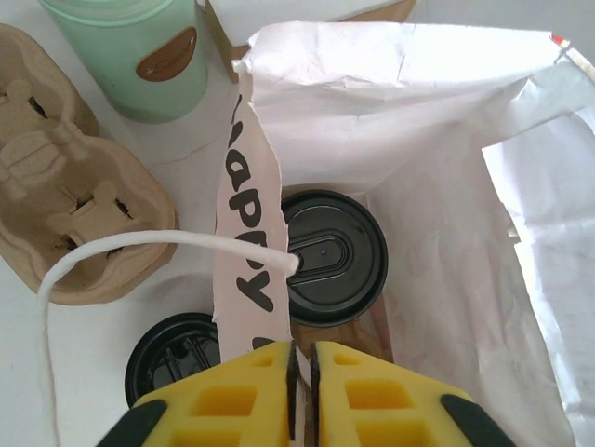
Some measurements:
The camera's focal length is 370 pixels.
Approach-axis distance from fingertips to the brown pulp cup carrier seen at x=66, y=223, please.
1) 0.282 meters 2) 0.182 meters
2) 0.182 meters
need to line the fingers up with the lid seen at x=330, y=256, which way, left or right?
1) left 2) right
2) right
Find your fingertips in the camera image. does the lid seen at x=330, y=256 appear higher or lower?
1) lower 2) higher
2) higher
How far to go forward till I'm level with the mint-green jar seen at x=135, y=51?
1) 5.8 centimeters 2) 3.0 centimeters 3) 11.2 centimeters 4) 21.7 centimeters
4) 21.7 centimeters
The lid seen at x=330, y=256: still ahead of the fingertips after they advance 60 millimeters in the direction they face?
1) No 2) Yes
2) Yes
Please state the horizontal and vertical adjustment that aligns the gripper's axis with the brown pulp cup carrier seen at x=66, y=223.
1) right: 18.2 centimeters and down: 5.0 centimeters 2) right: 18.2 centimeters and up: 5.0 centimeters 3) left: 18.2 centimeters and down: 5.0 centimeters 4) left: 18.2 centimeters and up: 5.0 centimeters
3) left: 18.2 centimeters and down: 5.0 centimeters
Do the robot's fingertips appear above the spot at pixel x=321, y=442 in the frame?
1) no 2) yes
2) yes
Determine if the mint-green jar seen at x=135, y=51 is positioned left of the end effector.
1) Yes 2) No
1) Yes
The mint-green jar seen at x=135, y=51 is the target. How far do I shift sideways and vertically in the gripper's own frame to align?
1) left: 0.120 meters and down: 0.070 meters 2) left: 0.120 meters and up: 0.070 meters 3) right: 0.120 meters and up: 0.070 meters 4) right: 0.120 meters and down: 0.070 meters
2) left: 0.120 meters and up: 0.070 meters
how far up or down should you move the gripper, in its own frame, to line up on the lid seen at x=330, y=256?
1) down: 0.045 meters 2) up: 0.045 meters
1) down: 0.045 meters
